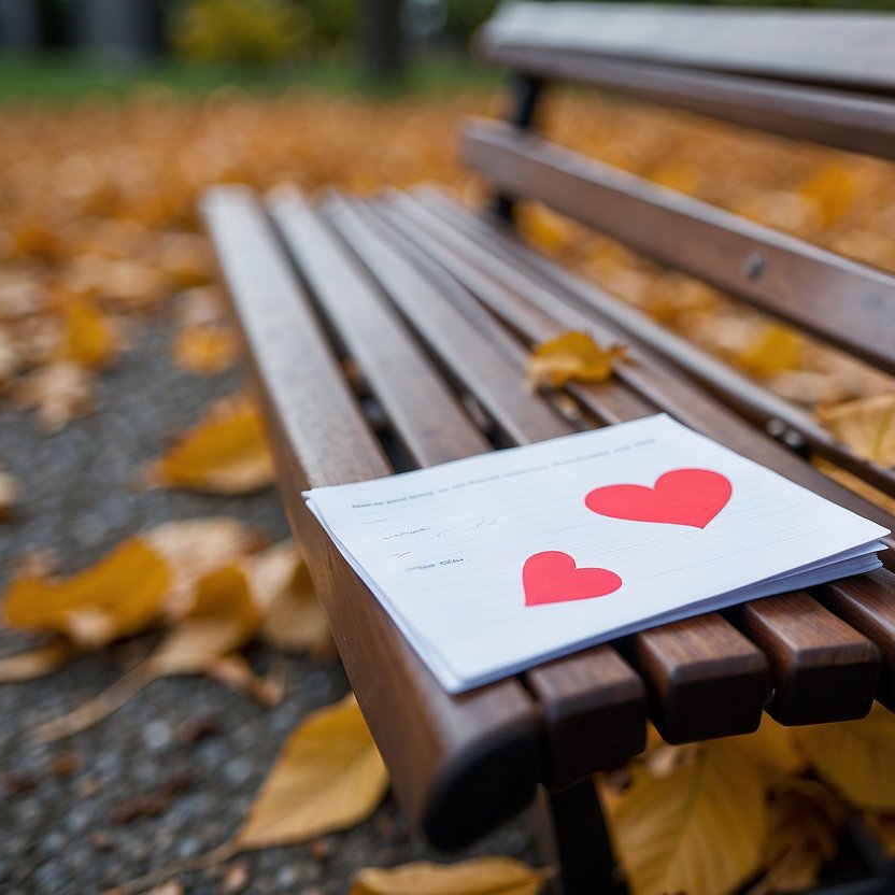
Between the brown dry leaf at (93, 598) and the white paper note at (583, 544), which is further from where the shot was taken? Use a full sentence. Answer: Between the brown dry leaf at (93, 598) and the white paper note at (583, 544), the one that lies farther from the camera is the brown dry leaf.
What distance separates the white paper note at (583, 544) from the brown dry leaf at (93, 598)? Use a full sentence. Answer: The actual distance between the white paper note at (583, 544) and the brown dry leaf at (93, 598) is close to 54.6 centimeters.
